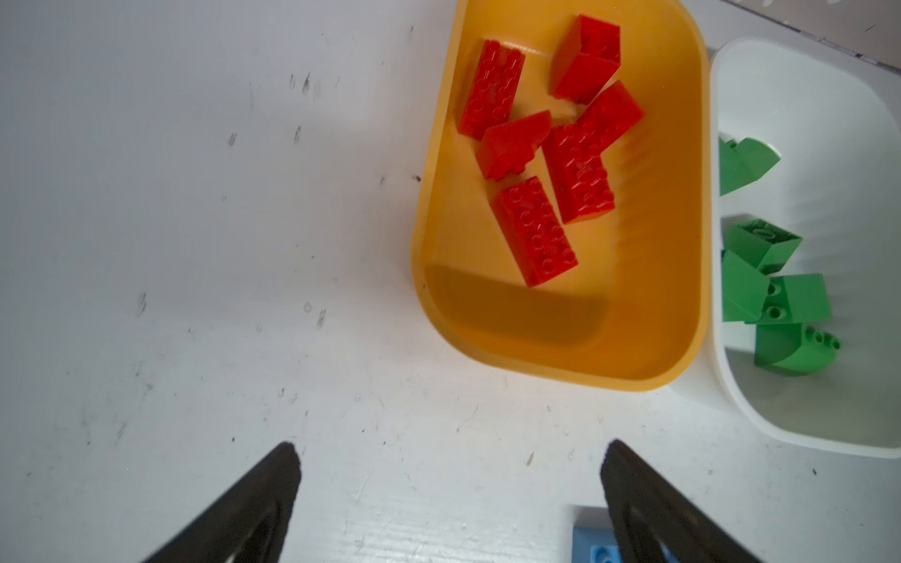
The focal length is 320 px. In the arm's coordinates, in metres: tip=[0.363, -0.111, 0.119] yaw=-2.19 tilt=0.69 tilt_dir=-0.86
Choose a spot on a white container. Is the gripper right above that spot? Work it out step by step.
White container: at (786, 100)
Going straight down, the gripper lands at: (411, 398)
Offset right in the picture ≈ 0.286 m
Offset up in the picture ≈ 0.207 m
Picture right, in the arm's axes = (cos(yaw), sin(yaw)) = (cos(-2.19), sin(-2.19)) = (-0.580, -0.814)
Picture up, in the arm's axes = (-sin(yaw), cos(yaw)) = (0.814, -0.580)
Move = offset right × picture right + offset up × picture up = 0.286 × (-0.580, -0.814) + 0.207 × (0.814, -0.580) = (0.003, -0.353) m
Goal = tip + move = (0.363, -0.111) + (0.003, -0.353) = (0.366, -0.464) m
Length of the move = √(0.003² + (-0.353)²) = 0.353 m
Lined up (within 0.02 m)? 0.353 ≥ 0.02, so no
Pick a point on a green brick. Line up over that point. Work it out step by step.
Green brick: at (796, 350)
Going straight down, the gripper lands at: (411, 398)
Offset right in the picture ≈ 0.268 m
Offset up in the picture ≈ 0.026 m
Picture right, in the arm's axes = (cos(yaw), sin(yaw)) = (cos(-2.19), sin(-2.19)) = (-0.580, -0.814)
Picture up, in the arm's axes = (-sin(yaw), cos(yaw)) = (0.814, -0.580)
Move = offset right × picture right + offset up × picture up = 0.268 × (-0.580, -0.814) + 0.026 × (0.814, -0.580) = (-0.134, -0.233) m
Goal = tip + move = (0.363, -0.111) + (-0.134, -0.233) = (0.229, -0.344) m
Length of the move = √((-0.134)² + (-0.233)²) = 0.269 m
Lined up already (within 0.02 m)? 0.269 ≥ 0.02, so no
